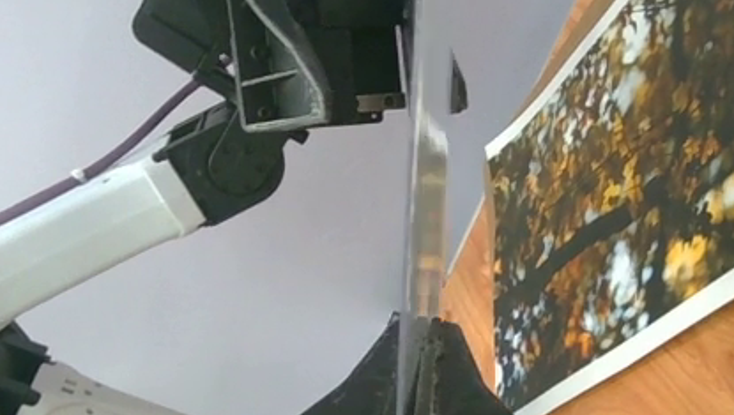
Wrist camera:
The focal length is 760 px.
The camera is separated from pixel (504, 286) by 64.2 cm.
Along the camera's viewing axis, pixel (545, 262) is 58.4 cm out.
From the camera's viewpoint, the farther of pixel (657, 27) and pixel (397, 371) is pixel (657, 27).
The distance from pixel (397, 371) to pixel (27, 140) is 76.9 cm.
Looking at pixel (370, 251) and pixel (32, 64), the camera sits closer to pixel (32, 64).
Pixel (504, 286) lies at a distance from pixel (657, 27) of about 24.6 cm.
